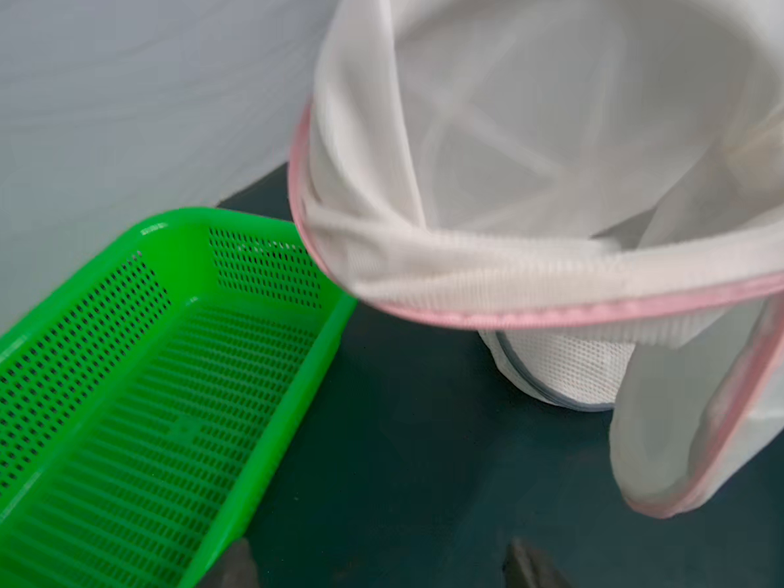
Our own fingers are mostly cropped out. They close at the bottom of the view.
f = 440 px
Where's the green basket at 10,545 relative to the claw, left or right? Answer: left
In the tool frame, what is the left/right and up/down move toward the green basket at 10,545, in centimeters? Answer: left by 28.7; down by 21.4
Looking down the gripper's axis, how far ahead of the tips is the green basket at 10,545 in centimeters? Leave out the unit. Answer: 16.8
